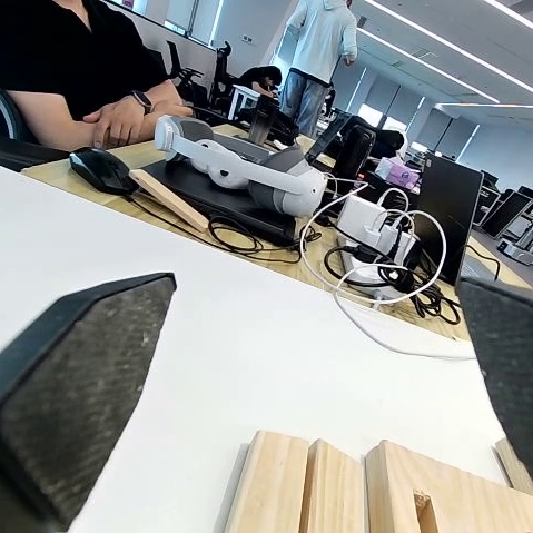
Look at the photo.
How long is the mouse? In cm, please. 10.2 centimetres
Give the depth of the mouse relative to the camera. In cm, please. 47.9 centimetres
